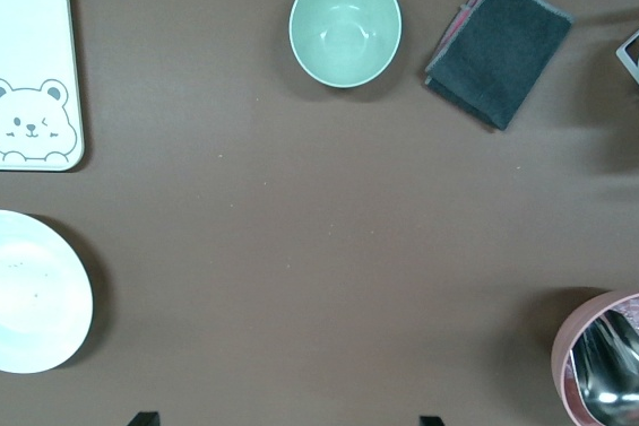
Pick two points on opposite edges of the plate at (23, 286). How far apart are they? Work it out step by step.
Actual size ~ 21.8 cm
Edge pixels: (24, 215), (24, 373)
Apparent size = 373 - 215 = 158 px
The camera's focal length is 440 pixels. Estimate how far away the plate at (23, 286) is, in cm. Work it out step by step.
Distance = focal length * actual size / apparent size = 440 * 21.8 / 158 = 60.7 cm
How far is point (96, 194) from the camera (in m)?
0.571
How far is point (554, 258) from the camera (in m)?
0.560
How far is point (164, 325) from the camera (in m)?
0.607
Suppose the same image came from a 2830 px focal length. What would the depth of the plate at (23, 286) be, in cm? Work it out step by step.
Distance = focal length * actual size / apparent size = 2830 * 21.8 / 158 = 390.5 cm
